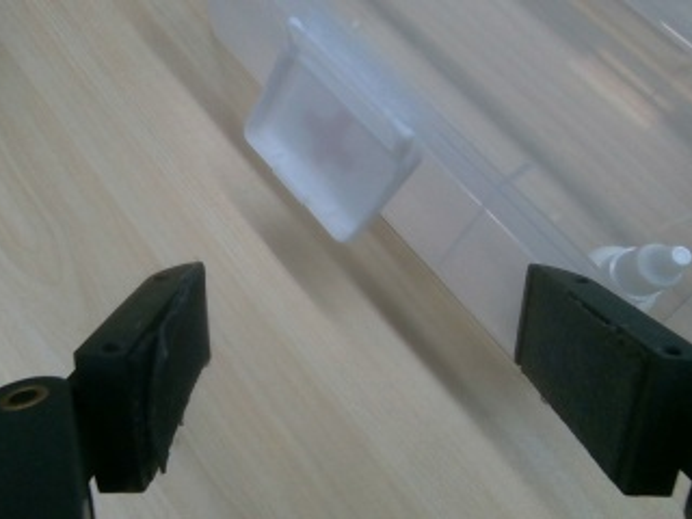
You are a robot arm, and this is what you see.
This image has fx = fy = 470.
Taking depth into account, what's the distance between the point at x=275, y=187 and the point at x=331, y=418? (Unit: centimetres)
12.2 cm
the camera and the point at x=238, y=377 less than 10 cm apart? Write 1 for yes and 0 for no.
0
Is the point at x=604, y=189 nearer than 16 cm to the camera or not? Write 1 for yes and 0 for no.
0
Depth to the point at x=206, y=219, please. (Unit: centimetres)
24.4 cm
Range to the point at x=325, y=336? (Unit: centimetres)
23.0 cm
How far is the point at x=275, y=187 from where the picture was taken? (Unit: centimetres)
25.1 cm
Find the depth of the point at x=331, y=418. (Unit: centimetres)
22.0 cm
